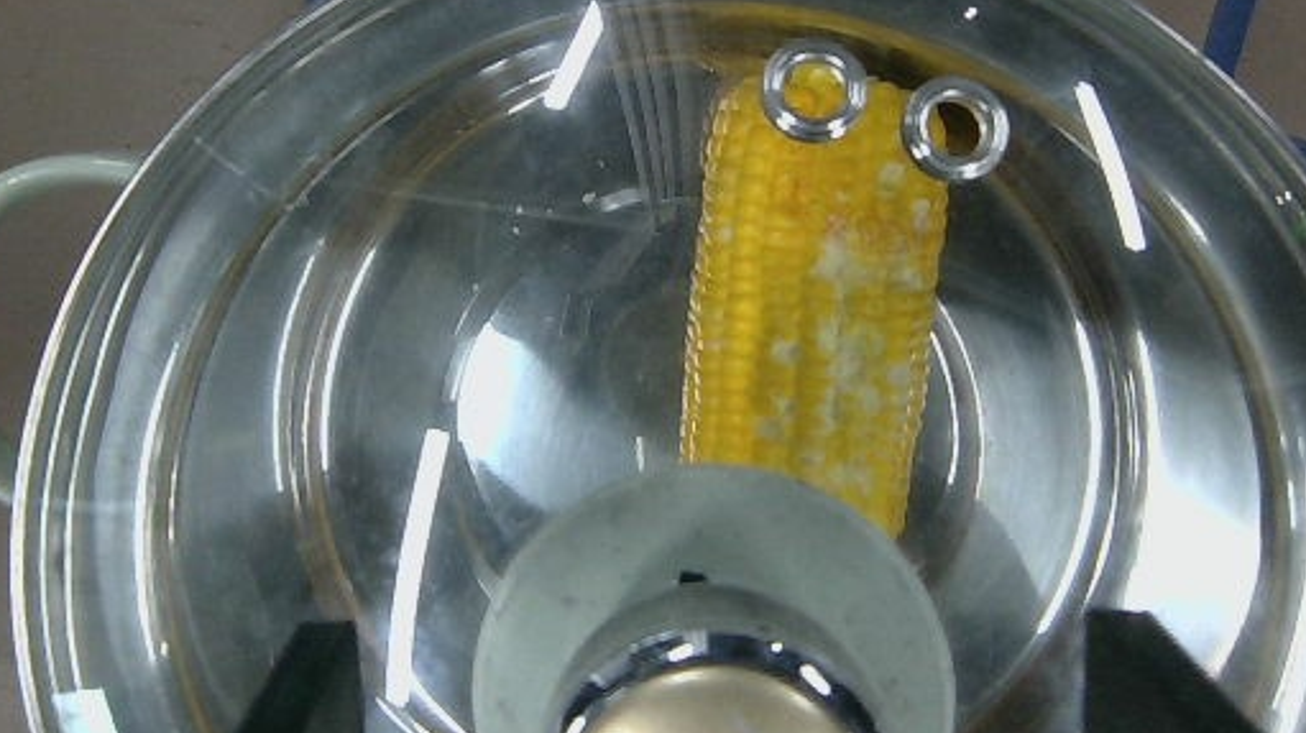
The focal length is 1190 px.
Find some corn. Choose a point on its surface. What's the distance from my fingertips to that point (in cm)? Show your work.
Where the fingertips would meet: pixel (713, 639), depth ≈ 16.0 cm
Corn: pixel (821, 236), depth ≈ 23.4 cm
Forward = object depth − fingertip depth = 23.4 − 16.0 = 7.4 cm
Right of the fingertips ≈ 2.7 cm
Down from the fingertips ≈ -5.3 cm
Straight-line distance = √(forward² + right² + down²) = √(7.4² + 2.7² + (-5.3)²) = 9.5 cm
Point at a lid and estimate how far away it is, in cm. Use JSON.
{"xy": [374, 325], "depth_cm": 28.4}
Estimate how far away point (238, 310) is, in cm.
22.4
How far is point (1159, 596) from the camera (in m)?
0.250
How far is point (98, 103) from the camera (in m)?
0.337
